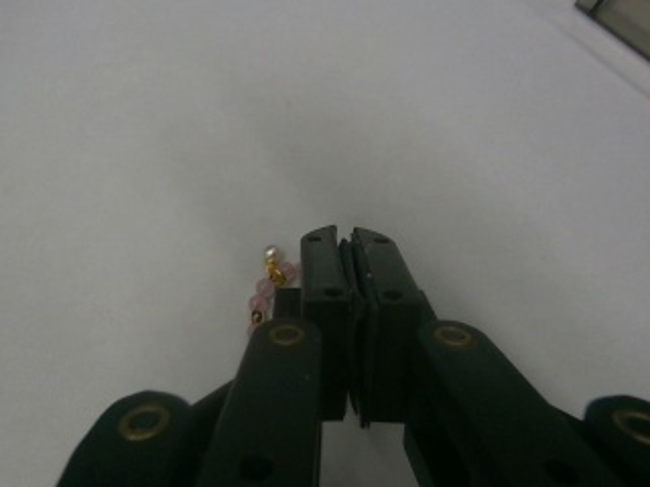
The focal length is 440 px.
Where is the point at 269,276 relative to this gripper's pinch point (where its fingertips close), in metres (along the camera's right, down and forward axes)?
(-0.017, 0.002, 0.002)

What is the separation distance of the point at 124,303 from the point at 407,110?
0.330ft

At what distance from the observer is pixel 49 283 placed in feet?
0.360

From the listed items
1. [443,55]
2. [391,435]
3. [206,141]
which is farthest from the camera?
[443,55]

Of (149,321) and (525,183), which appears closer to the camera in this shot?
(149,321)

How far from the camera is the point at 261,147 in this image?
0.131 m

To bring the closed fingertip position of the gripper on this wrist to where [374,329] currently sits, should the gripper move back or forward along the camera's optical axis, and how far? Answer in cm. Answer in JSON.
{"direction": "back", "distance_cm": 3.9}

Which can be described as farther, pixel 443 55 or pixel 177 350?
pixel 443 55

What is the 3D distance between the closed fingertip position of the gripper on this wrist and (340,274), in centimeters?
3.1

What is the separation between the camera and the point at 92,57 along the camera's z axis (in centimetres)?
13.7

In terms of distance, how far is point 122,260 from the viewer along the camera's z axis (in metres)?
0.114

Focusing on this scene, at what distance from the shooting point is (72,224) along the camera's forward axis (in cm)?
11.6

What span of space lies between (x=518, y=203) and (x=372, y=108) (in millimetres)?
52

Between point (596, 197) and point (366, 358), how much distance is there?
99mm

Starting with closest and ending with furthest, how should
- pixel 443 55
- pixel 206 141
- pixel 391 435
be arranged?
pixel 391 435, pixel 206 141, pixel 443 55

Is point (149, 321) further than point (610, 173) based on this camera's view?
No

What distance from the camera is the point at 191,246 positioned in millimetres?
117

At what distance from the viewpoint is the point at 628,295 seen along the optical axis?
124mm

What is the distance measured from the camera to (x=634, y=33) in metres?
0.156

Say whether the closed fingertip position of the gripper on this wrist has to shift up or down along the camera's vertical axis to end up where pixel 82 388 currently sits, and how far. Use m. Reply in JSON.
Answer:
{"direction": "down", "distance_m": 0.028}

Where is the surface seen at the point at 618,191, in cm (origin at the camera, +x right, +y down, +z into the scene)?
(8.7, -1.6, 13.6)

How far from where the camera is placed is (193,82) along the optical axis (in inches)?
5.41

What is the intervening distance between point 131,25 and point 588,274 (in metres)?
0.161

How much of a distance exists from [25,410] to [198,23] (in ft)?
0.415

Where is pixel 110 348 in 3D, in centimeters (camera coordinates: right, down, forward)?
(-5.3, 2.6, 10.5)

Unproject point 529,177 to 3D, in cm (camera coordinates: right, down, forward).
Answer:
(6.1, -2.0, 13.5)

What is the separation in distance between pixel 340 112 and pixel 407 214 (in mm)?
39
